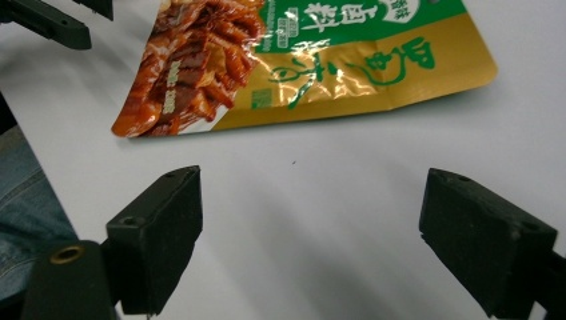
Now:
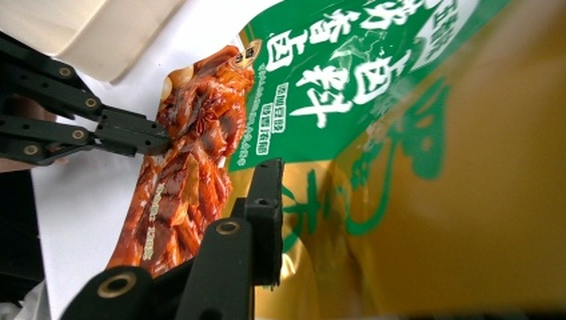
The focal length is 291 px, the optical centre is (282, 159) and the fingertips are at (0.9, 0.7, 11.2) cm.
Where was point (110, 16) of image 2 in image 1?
out of view
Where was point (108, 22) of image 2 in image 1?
out of view
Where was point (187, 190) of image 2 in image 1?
[212, 63]
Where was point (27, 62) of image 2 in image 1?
out of view
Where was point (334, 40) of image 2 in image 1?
out of view
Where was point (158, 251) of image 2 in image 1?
[181, 106]
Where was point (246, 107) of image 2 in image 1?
[260, 17]
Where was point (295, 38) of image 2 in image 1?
out of view
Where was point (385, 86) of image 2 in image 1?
[361, 19]
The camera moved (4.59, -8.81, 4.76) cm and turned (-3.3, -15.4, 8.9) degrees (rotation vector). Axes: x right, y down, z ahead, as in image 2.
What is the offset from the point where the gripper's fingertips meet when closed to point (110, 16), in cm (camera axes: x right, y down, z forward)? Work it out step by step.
In image 1: out of view, so can't triangulate
Depth ~ 25.1 cm
Right of the camera ~ -15.0 cm
Down from the camera ~ -12.5 cm
Offset = (right, down, depth) - fingertips = (-15.0, -12.5, 25.1) - (0.9, 0.7, 11.2) = (-15.9, -13.2, 13.9) cm
Between the fingers? no
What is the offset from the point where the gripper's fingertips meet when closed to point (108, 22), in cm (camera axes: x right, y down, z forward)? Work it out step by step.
In image 1: out of view, so can't triangulate
Depth ~ 25.2 cm
Right of the camera ~ -15.2 cm
Down from the camera ~ -12.1 cm
Offset = (right, down, depth) - fingertips = (-15.2, -12.1, 25.2) - (0.9, 0.7, 11.2) = (-16.1, -12.8, 14.0) cm
Between the fingers? no
